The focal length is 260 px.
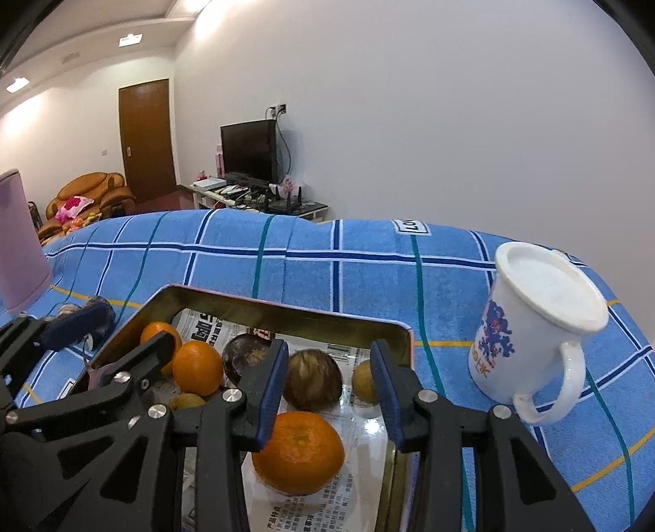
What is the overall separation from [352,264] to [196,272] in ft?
0.522

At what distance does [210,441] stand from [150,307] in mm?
164

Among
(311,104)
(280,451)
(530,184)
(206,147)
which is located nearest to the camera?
(280,451)

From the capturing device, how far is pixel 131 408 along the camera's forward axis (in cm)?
6.5

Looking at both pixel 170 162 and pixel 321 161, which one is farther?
pixel 170 162

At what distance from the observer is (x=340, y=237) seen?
25.0 centimetres

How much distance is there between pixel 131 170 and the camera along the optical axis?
3.051 meters

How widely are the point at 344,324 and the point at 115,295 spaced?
27.2 centimetres

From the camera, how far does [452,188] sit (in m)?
0.991

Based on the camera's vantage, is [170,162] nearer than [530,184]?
No

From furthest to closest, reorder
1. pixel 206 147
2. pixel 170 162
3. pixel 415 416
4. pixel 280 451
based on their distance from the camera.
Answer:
pixel 170 162 → pixel 206 147 → pixel 280 451 → pixel 415 416

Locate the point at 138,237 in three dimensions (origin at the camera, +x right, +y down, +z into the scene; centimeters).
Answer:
(-25.0, -4.2, 27.3)

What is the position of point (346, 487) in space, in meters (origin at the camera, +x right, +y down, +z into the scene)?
(0.011, 0.122, 0.103)

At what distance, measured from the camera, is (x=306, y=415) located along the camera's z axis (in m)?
0.117

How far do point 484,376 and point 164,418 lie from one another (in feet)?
0.644

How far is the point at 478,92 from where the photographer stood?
72.4 centimetres

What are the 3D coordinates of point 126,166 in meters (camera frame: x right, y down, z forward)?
(-3.199, -1.649, 2.951)

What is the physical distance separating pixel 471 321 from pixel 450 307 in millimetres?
26

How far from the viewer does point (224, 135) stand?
1.865 metres

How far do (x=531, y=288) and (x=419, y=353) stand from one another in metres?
0.109

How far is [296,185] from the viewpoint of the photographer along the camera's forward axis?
1697mm

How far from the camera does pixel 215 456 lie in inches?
1.88

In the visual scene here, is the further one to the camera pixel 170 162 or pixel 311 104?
pixel 170 162
